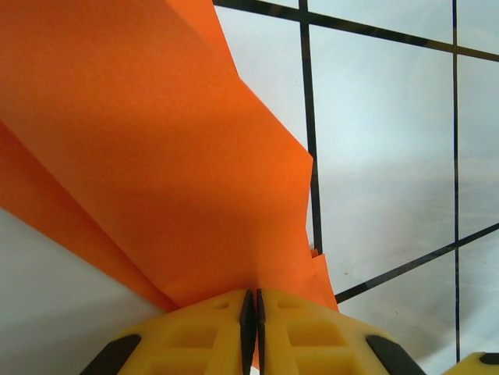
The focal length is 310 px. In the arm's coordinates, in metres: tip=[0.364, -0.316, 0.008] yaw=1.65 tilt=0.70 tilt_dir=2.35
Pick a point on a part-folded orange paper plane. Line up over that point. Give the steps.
Part-folded orange paper plane: pixel (143, 156)
Spot straight below the gripper: (249, 300)
Offset right in the image ≈ -0.034 m
Offset up in the image ≈ 0.043 m
Image right, in the arm's axes = (cos(yaw), sin(yaw)) = (cos(1.65), sin(1.65)) = (-0.079, 0.997)
Image up, in the arm's axes = (-sin(yaw), cos(yaw)) = (-0.997, -0.079)
Move = offset right · image right + offset up · image up = -0.034 · (-0.079, 0.997) + 0.043 · (-0.997, -0.079) = (-0.040, -0.037) m
Goal = tip + move = (0.364, -0.316) + (-0.040, -0.037) = (0.324, -0.353) m
Length of the move = √((-0.040)² + (-0.037)²) = 0.054 m
Already lined up (within 0.02 m)? 0.054 ≥ 0.02, so no
